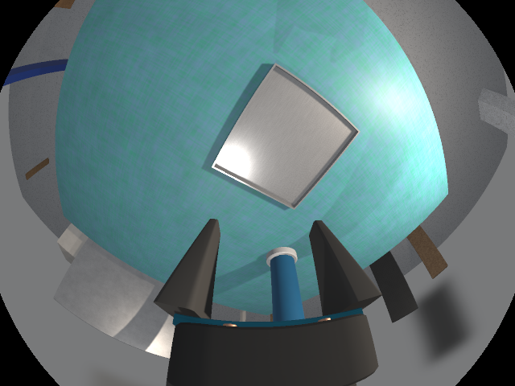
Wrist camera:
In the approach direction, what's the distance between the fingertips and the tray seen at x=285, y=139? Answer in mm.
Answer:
211 mm
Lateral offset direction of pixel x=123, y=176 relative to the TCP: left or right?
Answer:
left
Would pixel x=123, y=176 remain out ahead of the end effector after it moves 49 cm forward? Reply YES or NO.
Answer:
NO
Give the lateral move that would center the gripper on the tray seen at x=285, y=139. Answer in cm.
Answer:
right: 5 cm
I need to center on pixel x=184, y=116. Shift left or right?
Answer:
left
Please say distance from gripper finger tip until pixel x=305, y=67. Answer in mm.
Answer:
262 mm
